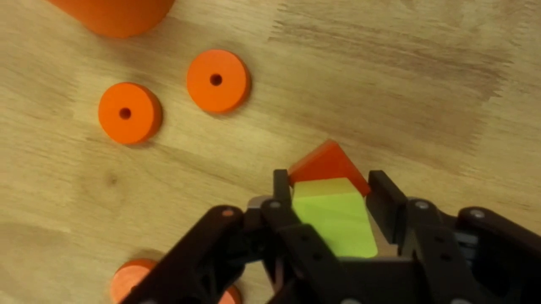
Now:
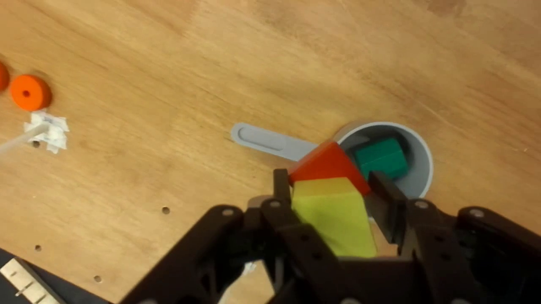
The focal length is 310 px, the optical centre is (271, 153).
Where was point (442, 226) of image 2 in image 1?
on the gripper
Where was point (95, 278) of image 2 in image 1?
out of view
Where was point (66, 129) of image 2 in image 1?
out of view
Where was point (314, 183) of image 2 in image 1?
moved
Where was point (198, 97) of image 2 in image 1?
hidden
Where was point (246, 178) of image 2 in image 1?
out of view
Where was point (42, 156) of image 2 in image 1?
out of view
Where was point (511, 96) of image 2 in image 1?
out of view
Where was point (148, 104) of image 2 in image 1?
hidden
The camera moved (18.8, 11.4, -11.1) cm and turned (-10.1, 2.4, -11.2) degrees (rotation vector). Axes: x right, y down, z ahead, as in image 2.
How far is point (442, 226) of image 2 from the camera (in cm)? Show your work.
Same point in image 1: it moves with the camera, so can't triangulate
Depth by eye ≈ 10.4 cm
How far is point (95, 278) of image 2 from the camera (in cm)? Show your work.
Same point in image 1: out of view, so can't triangulate
Depth by eye ≈ 38.2 cm
